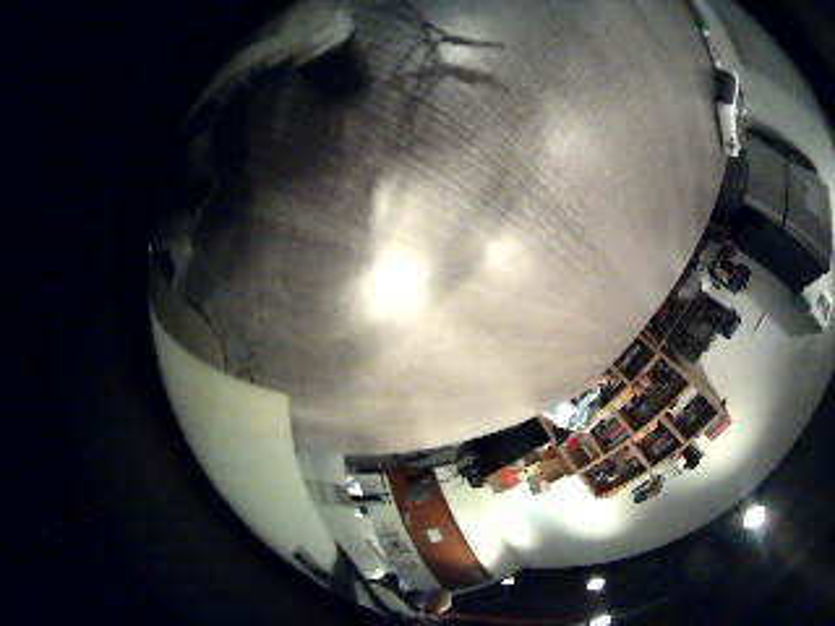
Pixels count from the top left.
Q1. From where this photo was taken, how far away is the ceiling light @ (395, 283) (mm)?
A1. around 87 millimetres

